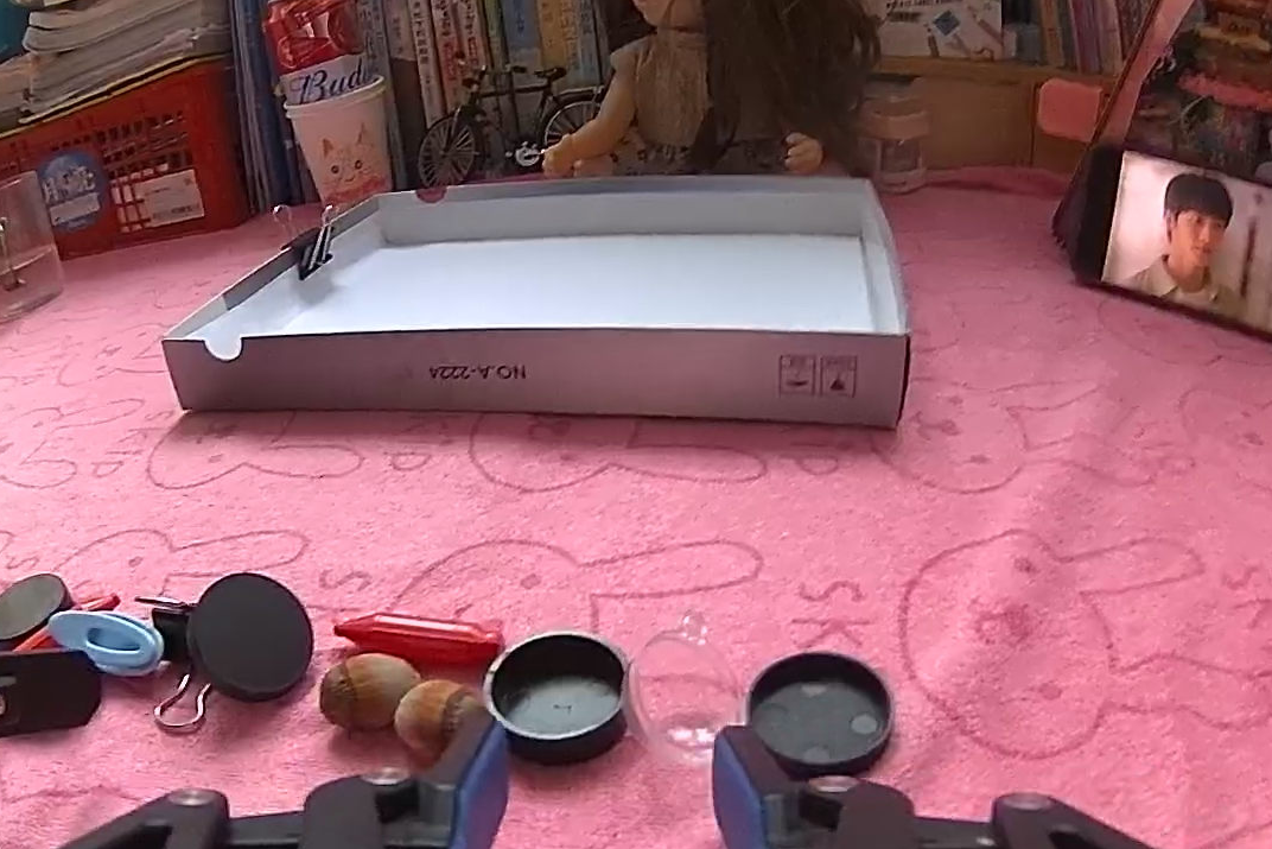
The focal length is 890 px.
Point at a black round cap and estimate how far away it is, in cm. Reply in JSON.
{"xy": [557, 690], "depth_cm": 20.5}
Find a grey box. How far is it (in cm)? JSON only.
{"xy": [694, 298], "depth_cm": 40.7}
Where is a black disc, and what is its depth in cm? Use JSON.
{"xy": [253, 641], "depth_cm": 21.1}
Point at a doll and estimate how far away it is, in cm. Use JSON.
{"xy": [741, 25], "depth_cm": 46.2}
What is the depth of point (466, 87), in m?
0.64
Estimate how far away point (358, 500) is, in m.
0.29
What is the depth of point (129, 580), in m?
0.26
